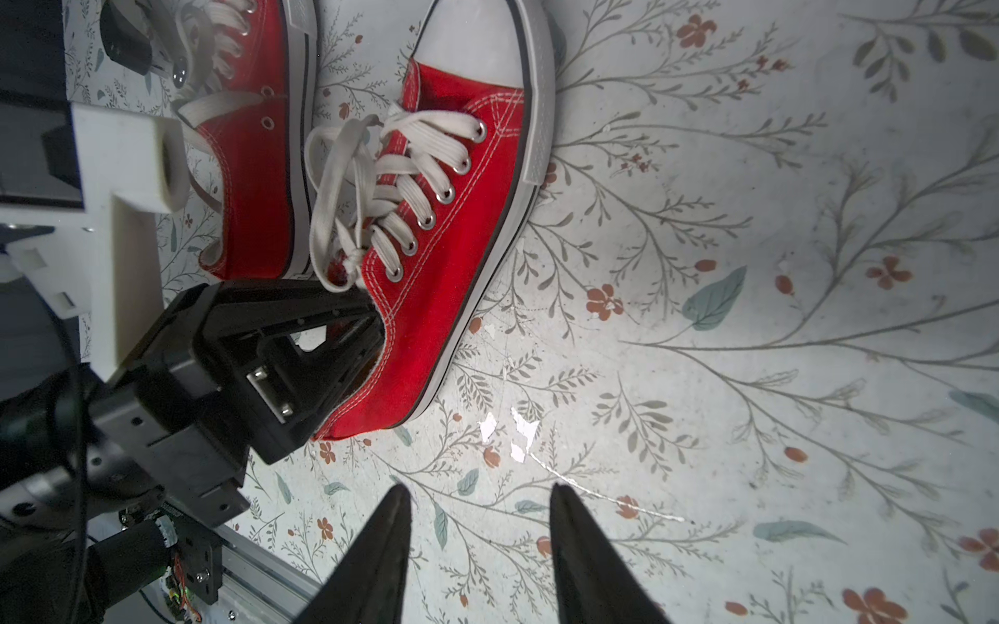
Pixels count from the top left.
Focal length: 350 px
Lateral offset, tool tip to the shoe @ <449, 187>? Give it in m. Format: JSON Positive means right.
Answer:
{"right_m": -0.019}
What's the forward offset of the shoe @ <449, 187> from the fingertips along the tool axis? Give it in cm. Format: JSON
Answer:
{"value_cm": 11.5}
